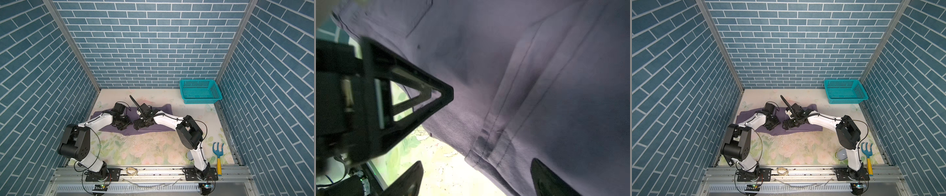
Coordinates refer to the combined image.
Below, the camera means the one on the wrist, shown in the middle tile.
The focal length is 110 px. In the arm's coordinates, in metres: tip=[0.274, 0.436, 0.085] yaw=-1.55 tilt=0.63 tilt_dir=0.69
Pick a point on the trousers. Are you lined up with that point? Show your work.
Trousers: at (554, 85)
Where the gripper would land if lowered straight down: (492, 142)
Error right in the picture ≈ 0.068 m
Error up in the picture ≈ 0.067 m
Picture right, in the arm's axes = (cos(yaw), sin(yaw)) = (cos(-1.55), sin(-1.55)) = (0.021, -1.000)
Picture up, in the arm's axes = (-sin(yaw), cos(yaw)) = (1.000, 0.021)
Move = error right × picture right + error up × picture up = 0.068 × (0.021, -1.000) + 0.067 × (1.000, 0.021) = (0.068, -0.067) m
New position = tip + move = (0.274, 0.436) + (0.068, -0.067) = (0.342, 0.369) m
Distance to move = √(0.068² + (-0.067)²) = 0.095 m
Lined up (within 0.02 m)? 0.095 ≥ 0.02, so no
